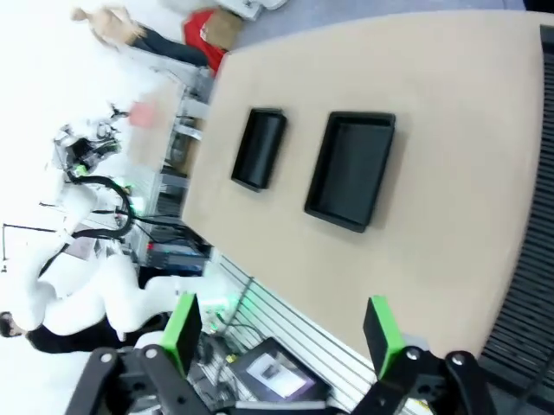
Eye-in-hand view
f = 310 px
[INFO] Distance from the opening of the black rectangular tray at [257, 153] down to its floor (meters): 0.028
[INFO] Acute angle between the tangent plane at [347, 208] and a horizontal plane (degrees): 2
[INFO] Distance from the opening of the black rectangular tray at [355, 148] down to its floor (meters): 0.029
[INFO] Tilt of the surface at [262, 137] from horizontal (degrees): 3
